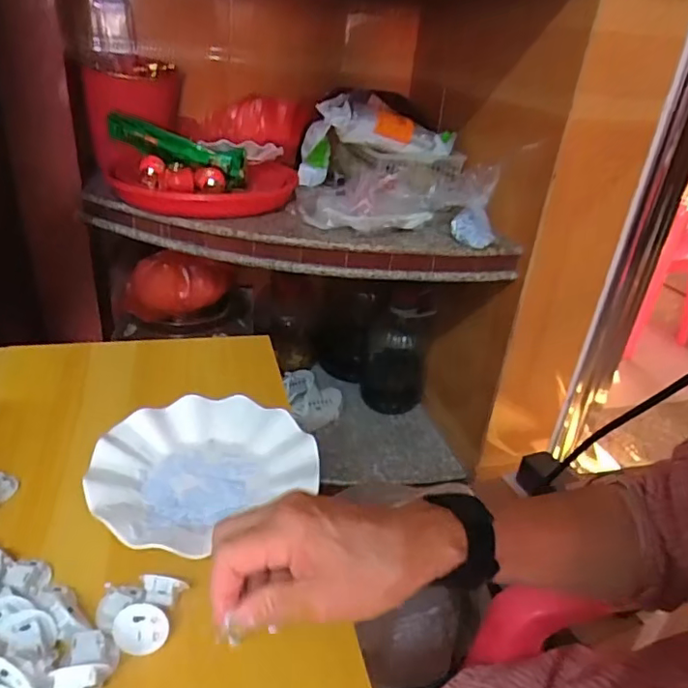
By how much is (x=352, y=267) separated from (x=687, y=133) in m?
0.590

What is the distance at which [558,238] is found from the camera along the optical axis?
101.7 cm

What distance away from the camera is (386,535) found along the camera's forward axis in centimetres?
30.6

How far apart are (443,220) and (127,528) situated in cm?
83.5

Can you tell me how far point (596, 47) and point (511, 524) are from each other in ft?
2.328

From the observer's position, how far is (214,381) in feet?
2.364

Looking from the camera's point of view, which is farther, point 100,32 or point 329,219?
point 100,32

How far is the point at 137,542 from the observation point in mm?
398

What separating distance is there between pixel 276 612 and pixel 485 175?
2.626 ft

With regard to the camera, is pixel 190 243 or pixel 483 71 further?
pixel 483 71

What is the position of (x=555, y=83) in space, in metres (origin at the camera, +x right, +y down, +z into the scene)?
(0.378, -0.466, 1.002)

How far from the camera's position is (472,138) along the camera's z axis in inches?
41.60

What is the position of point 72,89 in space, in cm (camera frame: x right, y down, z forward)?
(-52.8, -49.6, 109.2)

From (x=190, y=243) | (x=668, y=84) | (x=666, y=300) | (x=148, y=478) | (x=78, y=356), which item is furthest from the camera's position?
(x=666, y=300)

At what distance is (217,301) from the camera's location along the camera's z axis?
45.55 inches

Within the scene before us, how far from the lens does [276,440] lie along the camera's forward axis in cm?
51.5

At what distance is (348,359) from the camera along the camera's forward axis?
1.502 meters

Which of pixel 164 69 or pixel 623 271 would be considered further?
pixel 164 69

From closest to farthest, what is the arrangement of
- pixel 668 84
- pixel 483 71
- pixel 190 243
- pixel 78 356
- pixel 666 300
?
pixel 78 356 → pixel 668 84 → pixel 190 243 → pixel 483 71 → pixel 666 300

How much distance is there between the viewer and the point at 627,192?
0.983 m

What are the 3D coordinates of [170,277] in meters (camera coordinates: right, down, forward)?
(-0.345, -0.132, 1.114)

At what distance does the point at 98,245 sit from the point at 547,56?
0.949 m

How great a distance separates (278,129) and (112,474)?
3.387 feet
